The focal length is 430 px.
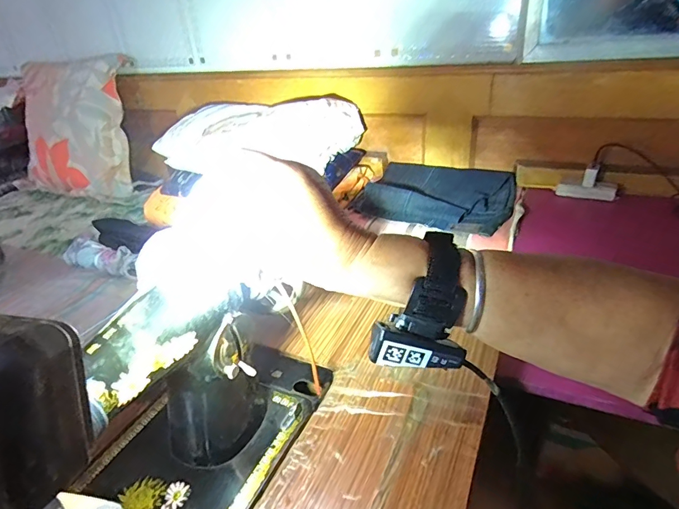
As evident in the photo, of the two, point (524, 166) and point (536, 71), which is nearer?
point (536, 71)

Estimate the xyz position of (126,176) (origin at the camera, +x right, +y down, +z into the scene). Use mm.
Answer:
(-723, -264, 1451)

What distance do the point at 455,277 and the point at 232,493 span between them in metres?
0.288

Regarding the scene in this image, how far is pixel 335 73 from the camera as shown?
107.4cm

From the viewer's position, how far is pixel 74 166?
1.419 meters

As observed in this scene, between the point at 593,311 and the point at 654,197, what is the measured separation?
825 millimetres

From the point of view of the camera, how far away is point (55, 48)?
1.480 m

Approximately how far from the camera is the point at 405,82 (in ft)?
3.395

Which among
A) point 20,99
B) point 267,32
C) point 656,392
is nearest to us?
point 656,392

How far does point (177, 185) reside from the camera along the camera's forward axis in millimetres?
1105

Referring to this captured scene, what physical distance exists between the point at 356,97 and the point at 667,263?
776 mm

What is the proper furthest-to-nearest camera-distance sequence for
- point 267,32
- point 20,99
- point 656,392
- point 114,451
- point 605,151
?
point 20,99 > point 267,32 > point 605,151 > point 114,451 > point 656,392

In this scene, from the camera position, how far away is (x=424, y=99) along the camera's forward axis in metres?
1.032

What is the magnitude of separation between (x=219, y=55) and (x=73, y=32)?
586 mm

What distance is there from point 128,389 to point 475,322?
0.254m

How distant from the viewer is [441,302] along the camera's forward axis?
0.950 ft

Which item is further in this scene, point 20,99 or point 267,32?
point 20,99

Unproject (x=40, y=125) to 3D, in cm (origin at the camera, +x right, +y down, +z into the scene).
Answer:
(-99.3, -42.9, 142.0)

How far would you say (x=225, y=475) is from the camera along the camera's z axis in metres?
0.406

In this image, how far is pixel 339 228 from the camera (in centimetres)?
29.3

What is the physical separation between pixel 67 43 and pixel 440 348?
1.700 metres

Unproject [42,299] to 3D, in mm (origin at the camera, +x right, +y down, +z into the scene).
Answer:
(-654, 100, 942)

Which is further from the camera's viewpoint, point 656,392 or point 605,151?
point 605,151
